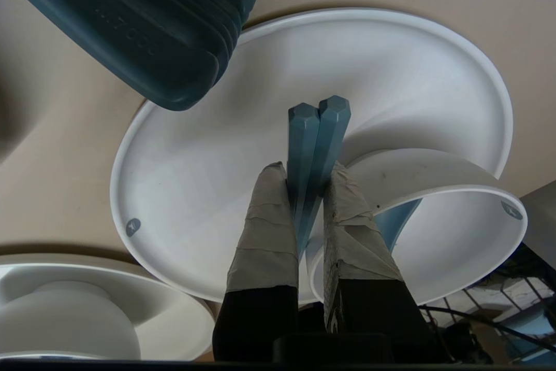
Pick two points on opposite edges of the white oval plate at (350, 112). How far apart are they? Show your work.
Real span ≈ 20.2 cm
Edges: (113, 219), (483, 54)
Span in pixels = √((483 − 113)² + (219 − 54)²) = 405 px
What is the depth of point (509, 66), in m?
0.18
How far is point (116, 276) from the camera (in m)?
0.24
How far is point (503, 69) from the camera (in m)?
0.18
